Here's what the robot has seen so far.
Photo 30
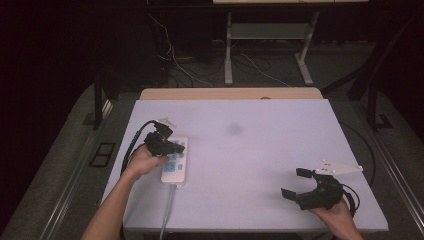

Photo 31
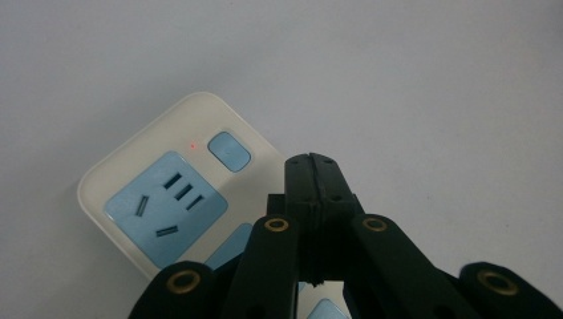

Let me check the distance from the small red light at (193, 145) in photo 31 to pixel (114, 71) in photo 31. 77 millimetres
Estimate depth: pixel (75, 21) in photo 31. 160 millimetres
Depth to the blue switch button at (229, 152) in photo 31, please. 122 millimetres
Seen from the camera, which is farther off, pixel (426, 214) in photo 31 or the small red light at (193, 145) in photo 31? pixel (426, 214) in photo 31
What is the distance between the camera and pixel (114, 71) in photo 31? 155 millimetres
